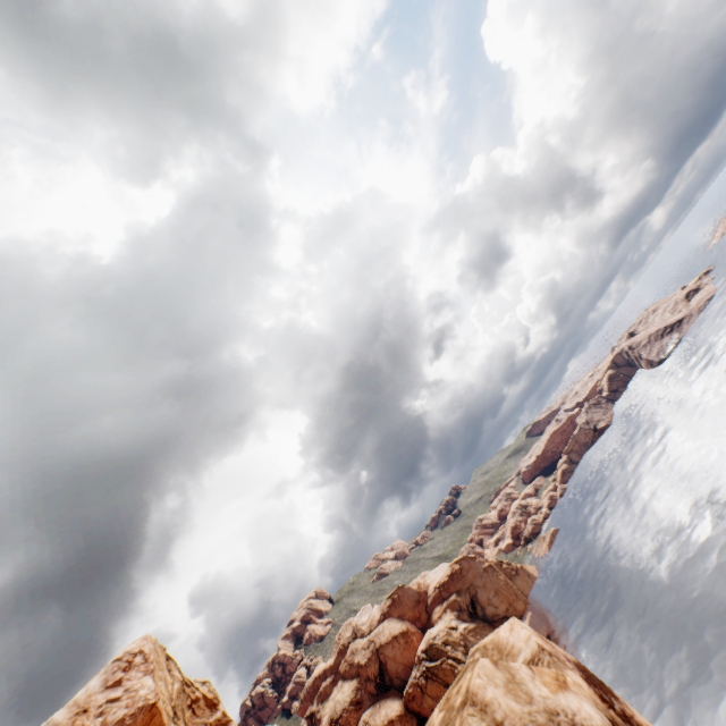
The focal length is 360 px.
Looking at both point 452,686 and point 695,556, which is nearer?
point 452,686

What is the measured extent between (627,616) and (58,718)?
228 feet

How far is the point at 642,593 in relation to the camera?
54.9 meters

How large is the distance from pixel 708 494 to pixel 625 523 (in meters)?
22.1

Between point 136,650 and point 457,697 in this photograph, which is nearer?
point 457,697

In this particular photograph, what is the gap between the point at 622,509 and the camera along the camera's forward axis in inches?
3123

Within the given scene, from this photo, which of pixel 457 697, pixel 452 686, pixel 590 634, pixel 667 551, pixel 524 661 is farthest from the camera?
pixel 590 634

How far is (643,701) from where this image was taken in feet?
139

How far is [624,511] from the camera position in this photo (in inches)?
3068

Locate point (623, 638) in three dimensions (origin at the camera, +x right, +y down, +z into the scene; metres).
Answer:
(37.65, 39.79, 52.50)

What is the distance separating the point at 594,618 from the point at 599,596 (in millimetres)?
4682

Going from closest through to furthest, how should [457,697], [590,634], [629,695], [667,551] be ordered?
[457,697] → [629,695] → [667,551] → [590,634]

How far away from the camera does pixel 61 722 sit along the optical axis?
2778 centimetres

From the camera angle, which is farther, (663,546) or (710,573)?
(663,546)

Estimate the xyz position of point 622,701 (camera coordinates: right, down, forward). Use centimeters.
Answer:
(234, 306, 328)

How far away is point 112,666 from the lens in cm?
3188

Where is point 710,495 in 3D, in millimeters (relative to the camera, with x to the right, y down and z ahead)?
(52769, 20058, 55094)

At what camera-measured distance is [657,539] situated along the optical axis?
60.3 meters

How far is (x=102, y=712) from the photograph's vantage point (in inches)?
1129

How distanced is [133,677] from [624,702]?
141 ft

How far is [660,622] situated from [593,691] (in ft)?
216

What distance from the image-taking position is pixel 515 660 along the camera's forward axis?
366 centimetres

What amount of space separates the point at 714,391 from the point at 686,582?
1837 inches
